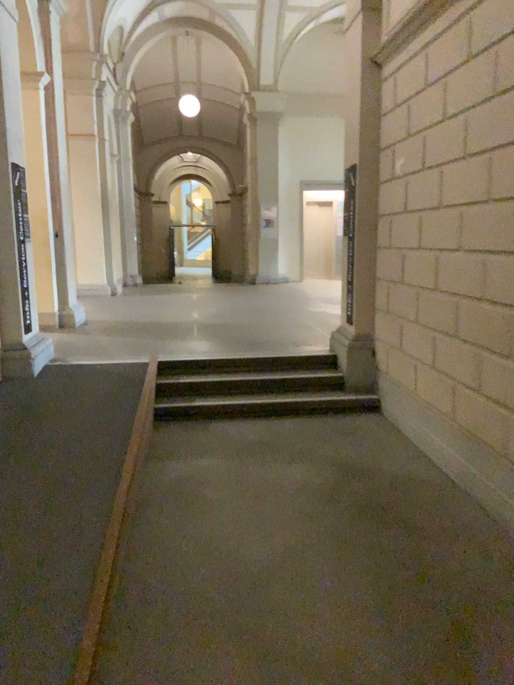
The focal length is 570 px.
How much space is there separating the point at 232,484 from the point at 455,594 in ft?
5.11

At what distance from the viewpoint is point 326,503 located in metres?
3.42

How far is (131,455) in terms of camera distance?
12.0ft

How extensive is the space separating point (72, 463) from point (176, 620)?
4.66ft

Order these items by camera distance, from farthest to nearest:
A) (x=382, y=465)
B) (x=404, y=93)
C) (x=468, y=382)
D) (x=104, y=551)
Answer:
1. (x=404, y=93)
2. (x=382, y=465)
3. (x=468, y=382)
4. (x=104, y=551)

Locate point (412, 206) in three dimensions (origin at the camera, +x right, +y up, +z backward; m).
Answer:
(1.17, 0.97, -4.30)

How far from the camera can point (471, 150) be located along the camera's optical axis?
335 cm

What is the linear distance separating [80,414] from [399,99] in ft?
11.4

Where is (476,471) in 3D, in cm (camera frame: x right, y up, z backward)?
(133, -82, -344)

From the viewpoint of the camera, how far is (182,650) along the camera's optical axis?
2.23 metres

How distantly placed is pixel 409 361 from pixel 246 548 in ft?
7.17

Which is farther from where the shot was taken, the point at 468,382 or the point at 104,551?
the point at 468,382

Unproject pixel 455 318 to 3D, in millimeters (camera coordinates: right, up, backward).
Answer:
(1278, 106, -3670)

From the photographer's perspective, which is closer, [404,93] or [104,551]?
[104,551]

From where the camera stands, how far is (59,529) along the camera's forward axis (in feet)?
9.30

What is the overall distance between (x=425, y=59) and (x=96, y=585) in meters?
3.82

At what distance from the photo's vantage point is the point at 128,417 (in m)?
4.22

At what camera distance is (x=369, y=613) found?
2426mm

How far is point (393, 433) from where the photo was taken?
4.73 m

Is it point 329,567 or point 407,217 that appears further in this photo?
point 407,217

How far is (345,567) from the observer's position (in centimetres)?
276

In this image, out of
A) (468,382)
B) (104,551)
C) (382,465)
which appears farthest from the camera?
(382,465)

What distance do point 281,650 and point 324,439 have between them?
95.4 inches
